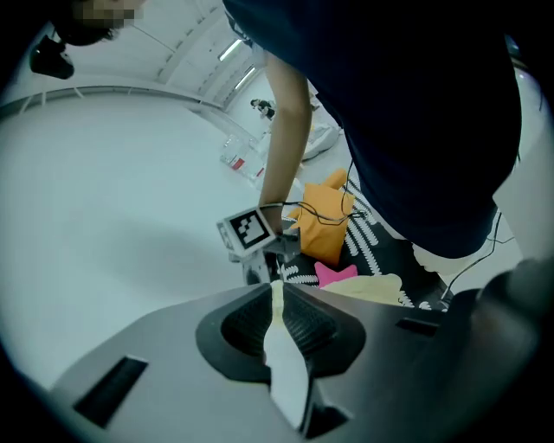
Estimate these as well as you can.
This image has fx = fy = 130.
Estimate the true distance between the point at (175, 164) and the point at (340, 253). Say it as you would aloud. one hundred twenty-eight centimetres
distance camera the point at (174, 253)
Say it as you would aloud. forty-two centimetres
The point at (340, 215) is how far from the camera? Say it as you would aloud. eighty-nine centimetres
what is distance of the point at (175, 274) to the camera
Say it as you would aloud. thirty-seven centimetres
